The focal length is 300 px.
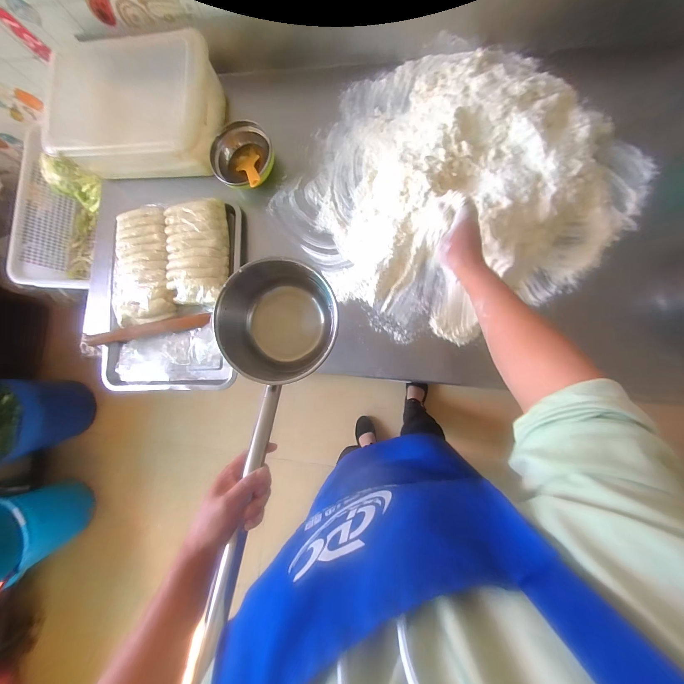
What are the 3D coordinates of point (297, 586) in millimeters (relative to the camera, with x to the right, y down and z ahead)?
(-35, 191, 231)

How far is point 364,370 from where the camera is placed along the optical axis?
0.630 metres

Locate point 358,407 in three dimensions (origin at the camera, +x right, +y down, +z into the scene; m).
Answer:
(0.078, 0.312, 1.413)

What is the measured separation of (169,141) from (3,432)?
5.282 feet

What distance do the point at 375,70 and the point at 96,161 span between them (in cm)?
63.9

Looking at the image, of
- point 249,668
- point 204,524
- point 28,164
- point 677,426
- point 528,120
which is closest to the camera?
point 249,668

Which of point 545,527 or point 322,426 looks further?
point 322,426

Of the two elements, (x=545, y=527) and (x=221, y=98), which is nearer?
(x=545, y=527)

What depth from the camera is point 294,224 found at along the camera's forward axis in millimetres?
664

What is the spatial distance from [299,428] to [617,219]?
3.988ft

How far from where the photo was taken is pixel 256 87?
26.51 inches

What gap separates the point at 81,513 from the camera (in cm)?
155.9

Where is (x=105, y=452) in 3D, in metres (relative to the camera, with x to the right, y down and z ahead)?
(-1.378, 0.643, 1.725)

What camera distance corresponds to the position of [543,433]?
10.96 inches

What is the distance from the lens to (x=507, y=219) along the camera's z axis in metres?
0.540

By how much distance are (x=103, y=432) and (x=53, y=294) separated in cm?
87.9

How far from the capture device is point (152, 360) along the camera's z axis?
674mm

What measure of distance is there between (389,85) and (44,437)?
1954 mm

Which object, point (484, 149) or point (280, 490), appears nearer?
point (484, 149)

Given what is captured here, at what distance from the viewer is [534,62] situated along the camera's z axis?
0.595m

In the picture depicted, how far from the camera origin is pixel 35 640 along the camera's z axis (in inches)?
60.44

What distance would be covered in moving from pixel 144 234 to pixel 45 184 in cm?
64.4

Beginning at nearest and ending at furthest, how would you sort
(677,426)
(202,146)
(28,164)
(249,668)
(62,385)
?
1. (249,668)
2. (202,146)
3. (28,164)
4. (62,385)
5. (677,426)
